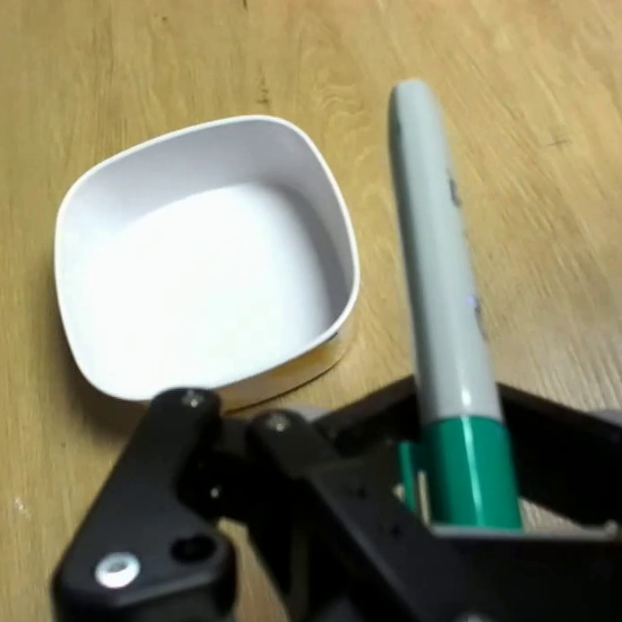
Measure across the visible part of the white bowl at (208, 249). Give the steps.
Physical size ≈ 18.0 cm
Edges: (173, 132), (239, 406)
Apparent size = √((239 − 173)² + (406 − 132)²) = 282 px
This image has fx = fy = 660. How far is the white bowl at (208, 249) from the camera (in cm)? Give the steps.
Depth = focal length × physical size ÷ apparent size = 660 × 18.0 ÷ 282 = 42.1 cm
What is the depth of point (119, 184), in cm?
43.7
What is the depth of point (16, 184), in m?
0.519
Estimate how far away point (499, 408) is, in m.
0.132
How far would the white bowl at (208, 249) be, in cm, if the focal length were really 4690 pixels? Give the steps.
Depth = focal length × physical size ÷ apparent size = 4690 × 18.0 ÷ 282 = 299.4 cm
